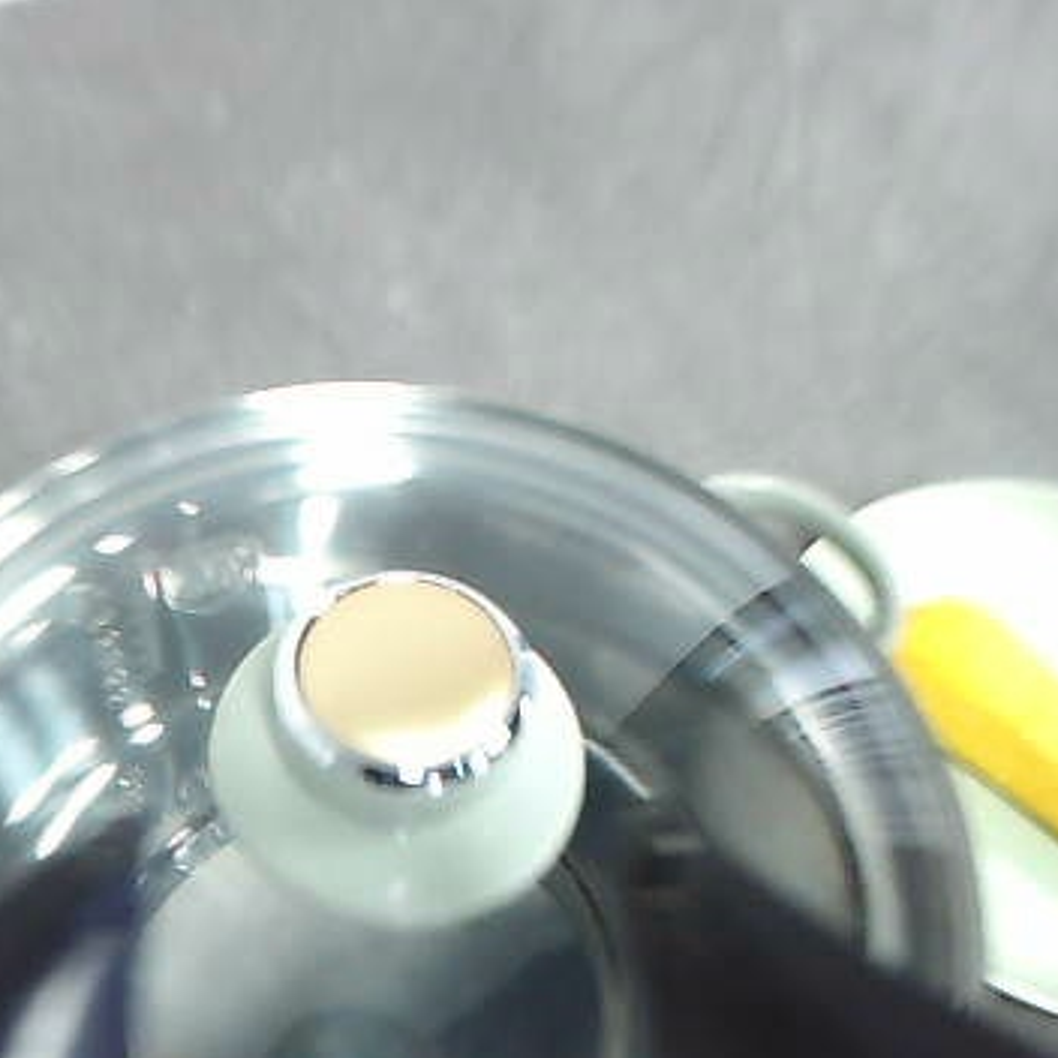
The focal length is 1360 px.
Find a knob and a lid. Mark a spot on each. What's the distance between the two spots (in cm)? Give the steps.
Knob: at (407, 737), depth ~ 23.2 cm
Lid: at (7, 692), depth ~ 32.3 cm
Difference in the image plane ~ 9.3 cm
Depth difference = 32.3 - 23.2 = 9.1 cm
Total distance = sqrt(difference in the image plane**2 + depth difference**2) = sqrt(9.3**2 + 9.1**2) = 13.0 cm
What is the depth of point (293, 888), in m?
0.25
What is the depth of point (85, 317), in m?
0.57
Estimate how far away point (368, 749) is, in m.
0.23
